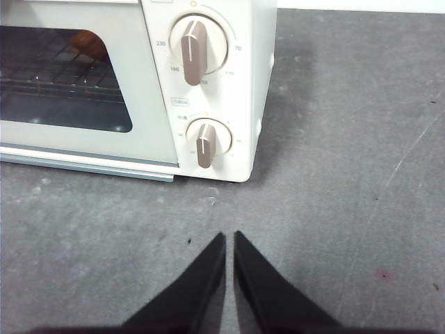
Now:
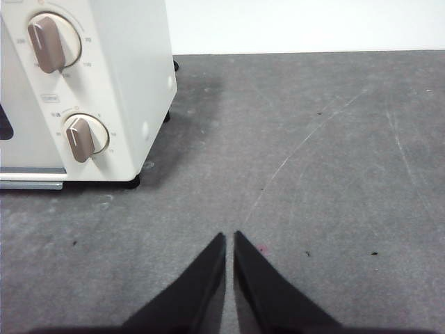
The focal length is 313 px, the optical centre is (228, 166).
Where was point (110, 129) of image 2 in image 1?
[235, 135]
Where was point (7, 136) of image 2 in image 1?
[127, 129]
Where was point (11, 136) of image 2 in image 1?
[130, 129]
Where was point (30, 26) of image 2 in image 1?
[185, 37]
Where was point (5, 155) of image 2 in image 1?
[119, 145]
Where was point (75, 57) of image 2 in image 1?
[218, 64]
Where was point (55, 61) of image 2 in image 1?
[201, 72]
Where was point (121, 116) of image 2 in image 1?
[250, 124]
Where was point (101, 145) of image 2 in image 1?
[222, 150]
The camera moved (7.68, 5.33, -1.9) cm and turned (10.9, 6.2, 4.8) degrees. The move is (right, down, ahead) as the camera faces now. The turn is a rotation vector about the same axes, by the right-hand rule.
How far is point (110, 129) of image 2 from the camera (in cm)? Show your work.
In image 1: (235, 135)
Lens distortion: small
Without the rotation = (235, 135) rotated by (-10.9, -6.2, -4.8) degrees = (201, 196)
Shift in x = 201 - 110 = 91 px
Pixels from centre = 201 - 228 = -27 px
Depth = (focal length × move right - pixels from centre × move ahead) / shift = (313 × 7.68 - (-27) × (-1.9)) / 91 = (2403.84 - 51.3) / 91 = 2352.54 / 91 = 25.9 cm
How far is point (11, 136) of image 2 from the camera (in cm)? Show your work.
In image 1: (130, 129)
Lens distortion: small
Without the rotation = (130, 129) rotated by (-10.9, -6.2, -4.8) degrees = (91, 199)
Shift in x = 91 - 11 = 80 px
Pixels from centre = 91 - 228 = -137 px
Depth = (focal length × move right - pixels from centre × move ahead) / shift = (313 × 7.68 - (-137) × (-1.9)) / 80 = (2403.84 - 260.3) / 80 = 2143.54 / 80 = 26.8 cm
